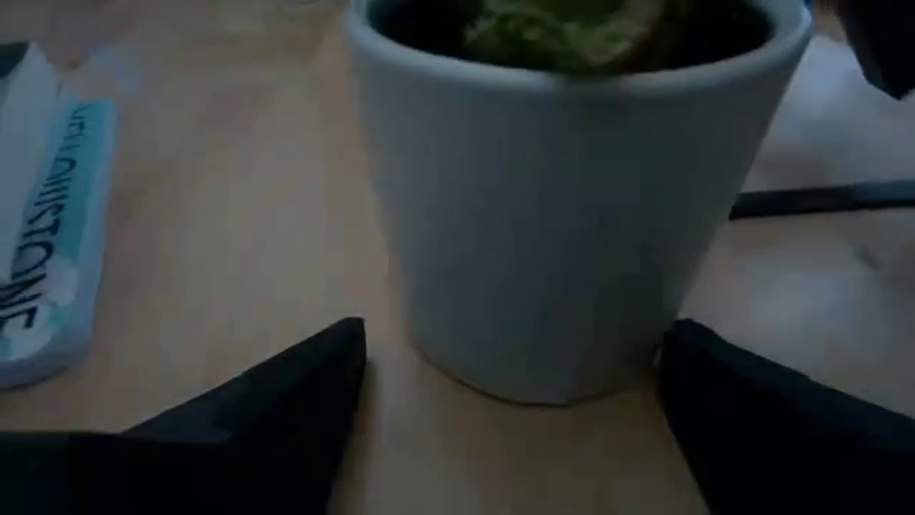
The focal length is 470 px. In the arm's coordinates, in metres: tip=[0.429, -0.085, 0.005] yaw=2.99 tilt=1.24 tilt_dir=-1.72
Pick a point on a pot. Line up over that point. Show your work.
Pot: at (574, 215)
Going straight down, the gripper lands at: (505, 353)
Gap right in the picture ≈ 0.005 m
Gap up in the picture ≈ -0.019 m (as if seen from straight overhead; perspective puts the point's pixel above the landing spot)
Picture right, in the arm's axes = (cos(yaw), sin(yaw)) = (cos(2.99), sin(2.99)) = (-0.989, 0.151)
Picture up, in the arm's axes = (-sin(yaw), cos(yaw)) = (-0.151, -0.989)
Move = gap right * picture right + gap up * picture up = 0.005 * (-0.989, 0.151) + (-0.019) * (-0.151, -0.989) = (-0.002, 0.020) m
Target = tip + move = (0.429, -0.085) + (-0.002, 0.020) = (0.427, -0.065) m
Distance to move = sqrt((-0.002)^2 + 0.020^2) = 0.02010 m
Lined up before the move (within 0.02 m)? 0.02010 >= 0.02, so no
